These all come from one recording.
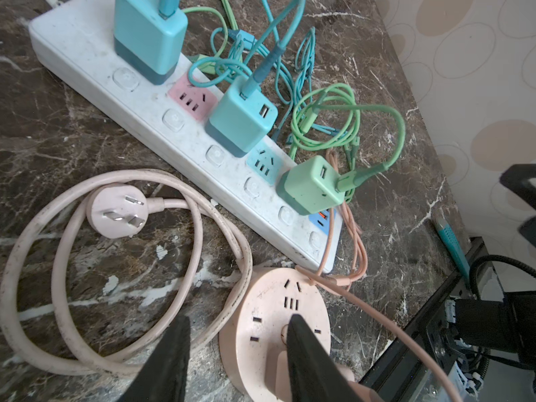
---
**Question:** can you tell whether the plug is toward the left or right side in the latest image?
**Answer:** left

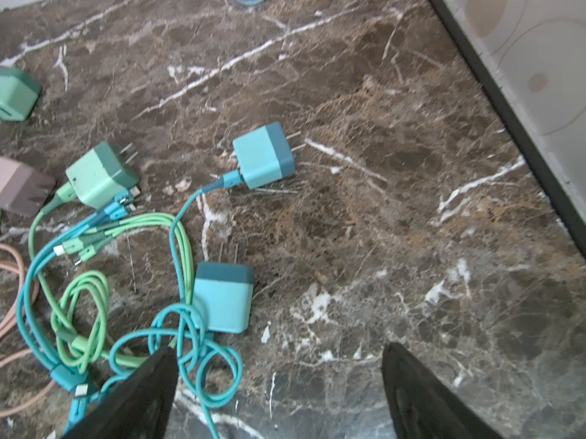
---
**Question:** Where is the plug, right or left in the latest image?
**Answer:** left

